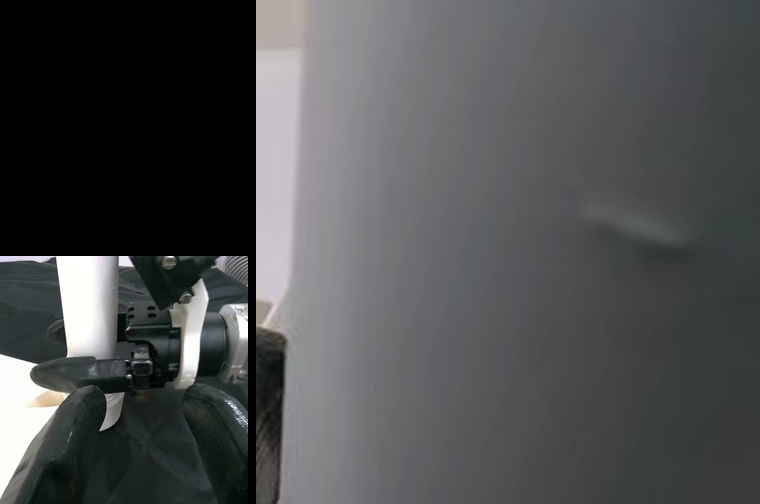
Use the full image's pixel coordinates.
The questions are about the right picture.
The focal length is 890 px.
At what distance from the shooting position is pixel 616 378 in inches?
1.81

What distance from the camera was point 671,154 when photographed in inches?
1.62

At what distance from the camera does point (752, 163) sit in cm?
4.1

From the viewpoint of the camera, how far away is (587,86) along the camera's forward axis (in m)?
0.041

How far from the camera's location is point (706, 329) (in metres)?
0.044

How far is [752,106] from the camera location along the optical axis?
4.0 cm

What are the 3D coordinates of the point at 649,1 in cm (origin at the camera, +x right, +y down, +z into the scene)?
(0.6, -1.1, 3.9)

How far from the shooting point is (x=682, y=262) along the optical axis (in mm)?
43

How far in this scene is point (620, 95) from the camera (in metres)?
0.040

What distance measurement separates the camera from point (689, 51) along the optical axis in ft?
0.129

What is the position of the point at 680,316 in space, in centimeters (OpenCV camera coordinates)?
(0.8, 0.3, 4.4)

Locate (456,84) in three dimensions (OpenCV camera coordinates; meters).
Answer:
(-0.003, -0.008, 0.043)
